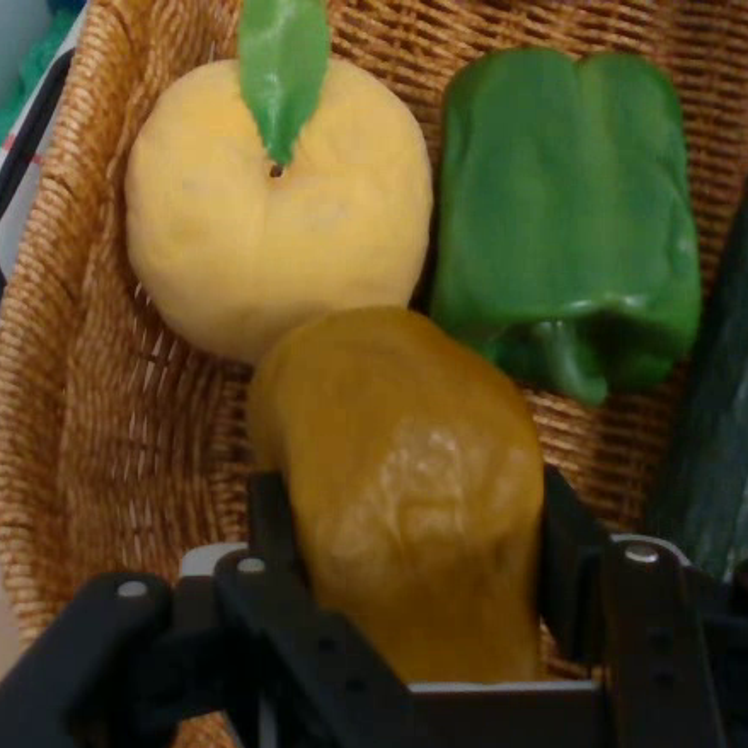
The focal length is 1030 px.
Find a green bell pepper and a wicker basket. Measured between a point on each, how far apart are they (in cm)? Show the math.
Green bell pepper: at (569, 198), depth ≈ 24.9 cm
Wicker basket: at (75, 426), depth ≈ 27.2 cm
Difference across the image ≈ 13.5 cm
Depth difference = 27.2 − 24.9 = 2.3 cm
Total distance = √(difference across the image² + depth difference²) = √(13.5² + 2.3²) = 13.7 cm
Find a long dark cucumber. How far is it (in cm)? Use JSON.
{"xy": [740, 426], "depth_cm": 24.8}
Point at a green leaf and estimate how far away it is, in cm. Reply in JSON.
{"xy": [283, 77], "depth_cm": 25.3}
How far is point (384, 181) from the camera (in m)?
0.249
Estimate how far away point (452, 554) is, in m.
0.167
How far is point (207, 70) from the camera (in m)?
0.263
